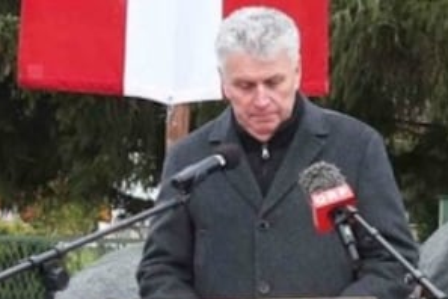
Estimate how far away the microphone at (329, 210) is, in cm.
875.4
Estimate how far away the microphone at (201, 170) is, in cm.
905.2
